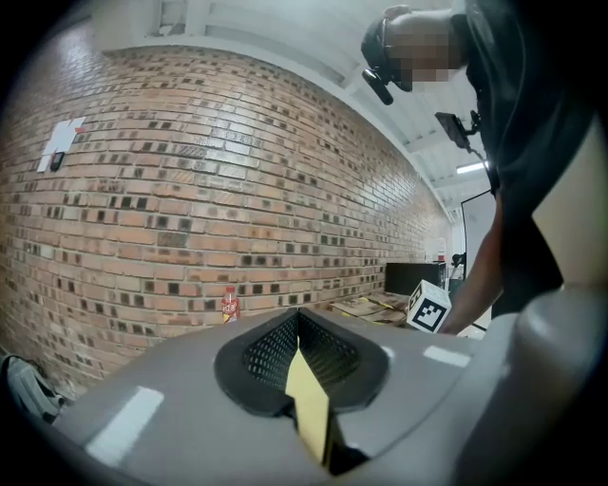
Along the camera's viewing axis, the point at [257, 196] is 0.566 m out.
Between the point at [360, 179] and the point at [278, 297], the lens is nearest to the point at [278, 297].
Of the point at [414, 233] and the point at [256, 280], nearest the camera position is the point at [256, 280].
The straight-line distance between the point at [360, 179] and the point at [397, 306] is 0.860 m.
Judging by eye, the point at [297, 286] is 0.641 m from the camera.
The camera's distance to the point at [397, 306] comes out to 0.694 m.
